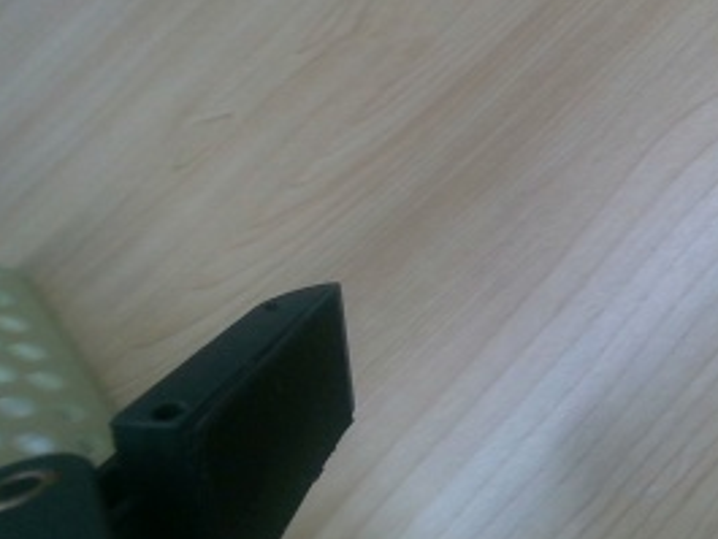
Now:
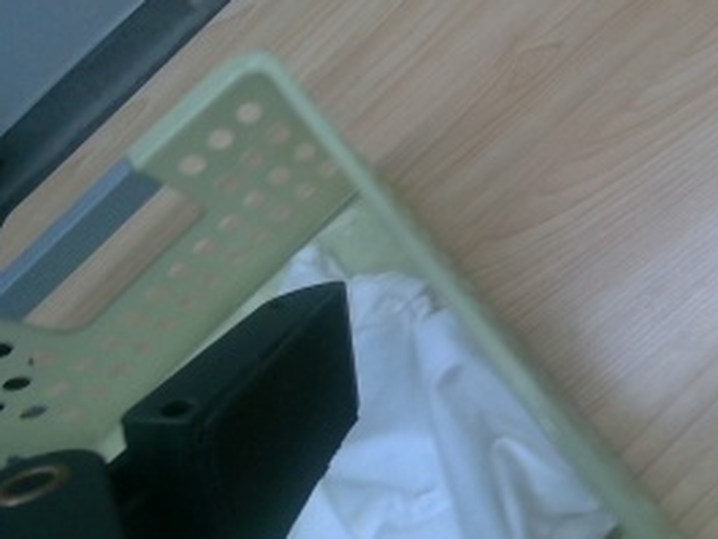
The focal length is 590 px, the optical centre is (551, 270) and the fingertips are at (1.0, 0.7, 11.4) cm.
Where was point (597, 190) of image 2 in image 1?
[255, 281]
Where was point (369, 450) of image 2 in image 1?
out of view
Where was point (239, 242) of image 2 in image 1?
out of view
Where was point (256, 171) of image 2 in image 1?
out of view
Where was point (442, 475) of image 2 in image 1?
out of view
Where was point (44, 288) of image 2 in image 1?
out of view
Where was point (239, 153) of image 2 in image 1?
out of view
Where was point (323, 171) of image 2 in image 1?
out of view
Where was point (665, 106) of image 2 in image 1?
[331, 180]
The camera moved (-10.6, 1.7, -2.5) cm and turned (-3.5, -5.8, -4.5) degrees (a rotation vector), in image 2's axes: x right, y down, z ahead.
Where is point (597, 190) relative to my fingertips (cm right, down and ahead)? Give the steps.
Match in image 1: (255, 281)
Lens distortion: small
With the camera's turn undone = (255, 281) rotated by (3.5, 5.8, 4.5) degrees = (327, 225)
Disparity in x = 327 - 597 = -270 px
Pixels from centre = 327 - 551 = -224 px
Depth = (focal length * move right - pixels from centre * move ahead) / disparity = (590 * (-10.6) - (-224) * (-2.5)) / (-270) = (-6254 - 560) / (-270) = -6814 / (-270) = 25.2 cm
Right of the camera = (x - centre x) * depth / focal length = (597 - 551) * 25.2 / 590 = 2.0 cm
Down from the camera = (y - centre y) * depth / focal length = (190 - 270) * 25.2 / 590 = -3.4 cm
Offset = (right, down, depth) - fingertips = (2.0, -3.4, 25.2) - (1.0, 0.7, 11.4) = (1.0, -4.1, 13.8) cm
Between the fingers? no
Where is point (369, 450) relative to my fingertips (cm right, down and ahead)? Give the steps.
Match in image 1: out of view, so can't triangulate
Depth: about 22.7 cm
Right of the camera = (x - centre x) * depth / focal length = (369 - 551) * 22.7 / 590 = -7.0 cm
Down from the camera = (y - centre y) * depth / focal length = (450 - 270) * 22.7 / 590 = 6.9 cm
Offset = (right, down, depth) - fingertips = (-7.0, 6.9, 22.7) - (1.0, 0.7, 11.4) = (-8.0, 6.2, 11.3) cm
Between the fingers? no
